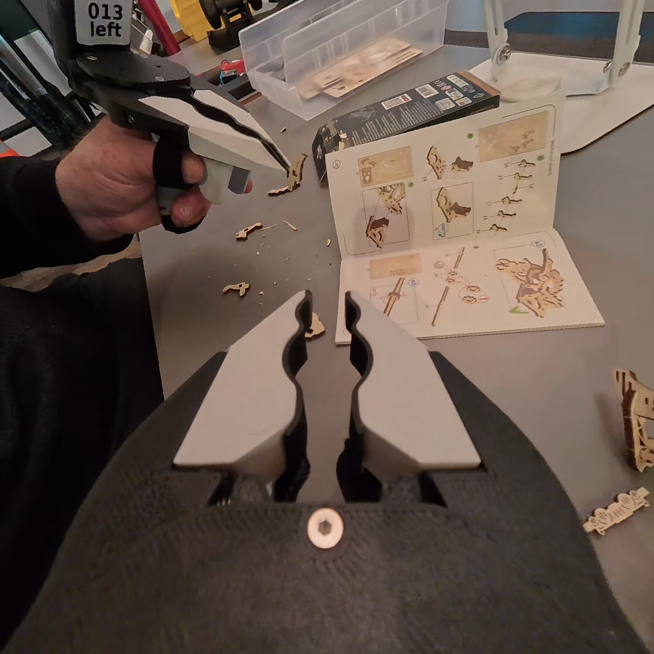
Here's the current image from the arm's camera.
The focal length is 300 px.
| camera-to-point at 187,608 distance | 4.2 centimeters |
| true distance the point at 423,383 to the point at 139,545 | 6.9 centimeters |
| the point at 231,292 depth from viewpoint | 28.9 centimeters |
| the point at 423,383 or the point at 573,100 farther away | the point at 573,100 |
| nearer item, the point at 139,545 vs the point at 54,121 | the point at 139,545 |
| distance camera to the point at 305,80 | 42.7 centimeters |
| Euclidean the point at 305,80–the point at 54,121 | 188.0 centimeters |
